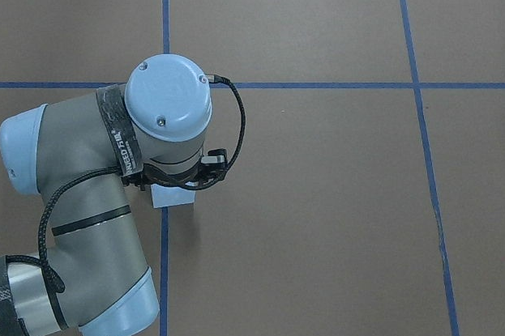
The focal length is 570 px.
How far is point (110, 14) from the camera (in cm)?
94.4
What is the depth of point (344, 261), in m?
0.800
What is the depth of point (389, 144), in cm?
86.5
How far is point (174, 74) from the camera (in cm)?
49.4
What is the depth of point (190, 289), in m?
0.789
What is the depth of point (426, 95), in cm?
89.4
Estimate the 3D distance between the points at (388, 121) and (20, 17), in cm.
61.7
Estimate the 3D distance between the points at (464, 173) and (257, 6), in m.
0.418
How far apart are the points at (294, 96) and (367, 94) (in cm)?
11.7
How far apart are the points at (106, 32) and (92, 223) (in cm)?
51.0
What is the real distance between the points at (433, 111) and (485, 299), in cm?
28.9
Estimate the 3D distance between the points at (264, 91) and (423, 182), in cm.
27.5
